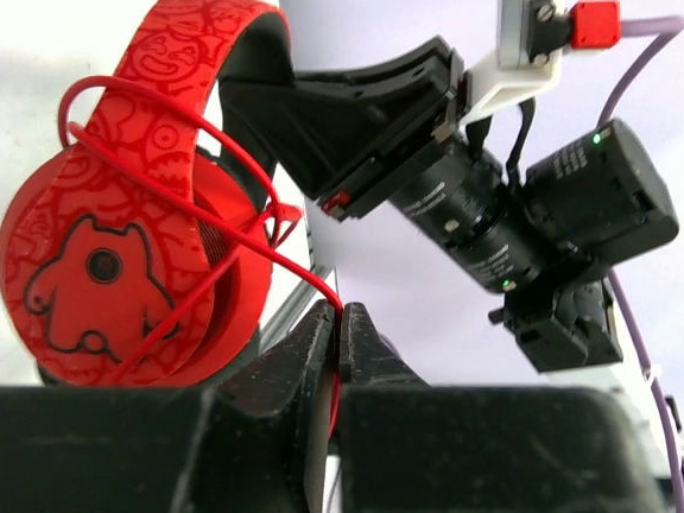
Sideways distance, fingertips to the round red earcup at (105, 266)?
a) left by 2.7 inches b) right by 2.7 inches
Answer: a)
